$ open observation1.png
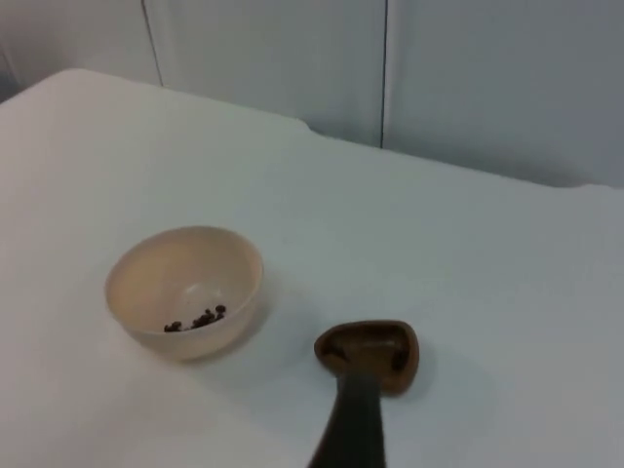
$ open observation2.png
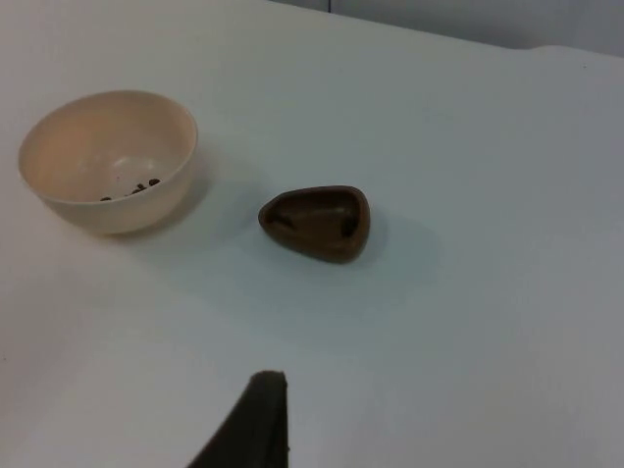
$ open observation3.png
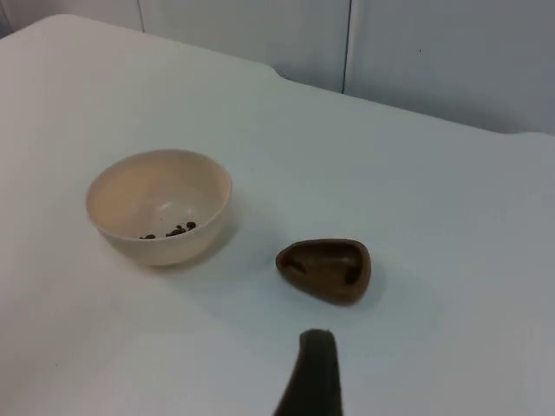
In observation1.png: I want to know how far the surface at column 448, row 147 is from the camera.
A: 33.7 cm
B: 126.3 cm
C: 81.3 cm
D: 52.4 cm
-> C
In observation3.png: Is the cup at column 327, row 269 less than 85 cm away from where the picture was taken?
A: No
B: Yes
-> B
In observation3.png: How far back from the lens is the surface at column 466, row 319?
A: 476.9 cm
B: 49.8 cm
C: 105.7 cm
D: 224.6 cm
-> B
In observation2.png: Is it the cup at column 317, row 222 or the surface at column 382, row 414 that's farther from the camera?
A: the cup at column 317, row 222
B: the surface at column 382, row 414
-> A
